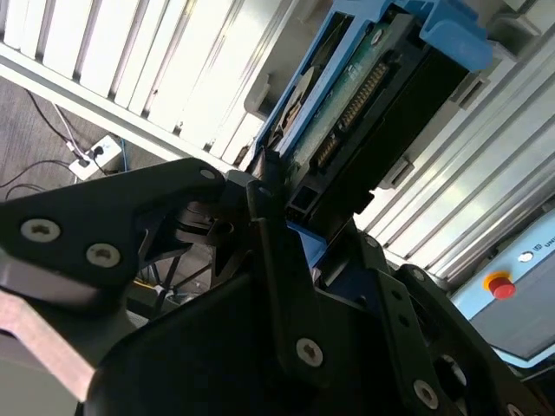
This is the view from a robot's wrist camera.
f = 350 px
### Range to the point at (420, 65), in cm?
9.9 centimeters

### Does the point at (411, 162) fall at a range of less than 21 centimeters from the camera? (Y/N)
N

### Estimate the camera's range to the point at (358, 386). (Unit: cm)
7.0 centimeters

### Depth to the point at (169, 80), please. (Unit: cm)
37.6 centimeters

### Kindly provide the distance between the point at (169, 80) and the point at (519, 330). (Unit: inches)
24.1 inches

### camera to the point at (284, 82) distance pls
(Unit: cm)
36.4 centimeters

